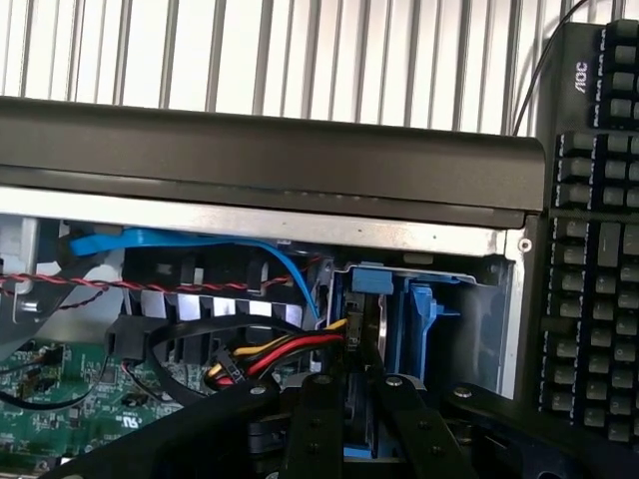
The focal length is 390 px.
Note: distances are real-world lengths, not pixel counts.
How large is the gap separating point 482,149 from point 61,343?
0.33 metres

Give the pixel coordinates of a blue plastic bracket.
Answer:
[416, 318]

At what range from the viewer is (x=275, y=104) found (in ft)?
1.07

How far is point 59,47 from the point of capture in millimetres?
330

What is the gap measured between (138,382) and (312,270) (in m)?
0.18

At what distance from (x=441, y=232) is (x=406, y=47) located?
0.786 ft

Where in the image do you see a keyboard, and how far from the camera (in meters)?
(599, 250), 0.278 meters

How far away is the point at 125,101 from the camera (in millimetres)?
330

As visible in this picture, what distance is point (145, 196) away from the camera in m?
0.15

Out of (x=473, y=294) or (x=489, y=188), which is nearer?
(x=489, y=188)

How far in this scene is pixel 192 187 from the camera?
0.15 m

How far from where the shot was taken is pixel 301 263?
21.0 centimetres

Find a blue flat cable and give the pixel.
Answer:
(200, 242)

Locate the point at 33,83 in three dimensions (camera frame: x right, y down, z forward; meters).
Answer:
(-0.243, -0.137, 0.331)

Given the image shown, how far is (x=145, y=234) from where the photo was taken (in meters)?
0.16

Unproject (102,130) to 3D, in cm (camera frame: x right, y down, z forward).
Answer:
(-8.4, -4.4, 15.0)

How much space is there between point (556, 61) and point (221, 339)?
0.32 meters

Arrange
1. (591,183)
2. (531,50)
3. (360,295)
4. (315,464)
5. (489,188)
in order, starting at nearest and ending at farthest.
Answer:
(315,464), (489,188), (360,295), (591,183), (531,50)

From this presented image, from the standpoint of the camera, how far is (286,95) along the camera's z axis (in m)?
0.33

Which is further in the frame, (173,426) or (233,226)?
(233,226)

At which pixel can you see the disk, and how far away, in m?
(360, 334), 0.166 m
